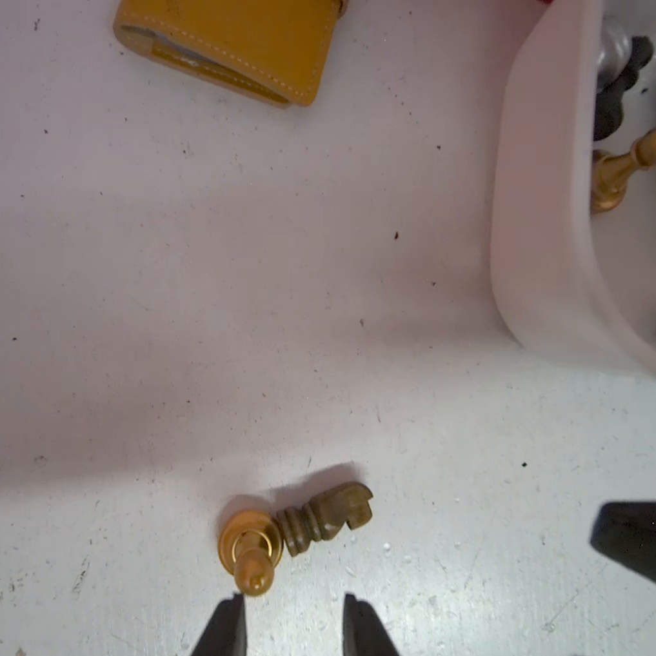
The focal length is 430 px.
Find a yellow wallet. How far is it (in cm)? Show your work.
Position in the image: (256, 46)
Edge pixels: (138, 53), (327, 53)
Span in the image = 327 - 138 = 189 px
True span ≈ 7.4 cm
Distance from the camera = focal length × true span / span in the image = 430 × 7.4 / 189 = 16.8 cm
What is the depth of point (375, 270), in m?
0.183
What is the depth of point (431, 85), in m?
0.188
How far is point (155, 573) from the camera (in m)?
0.167
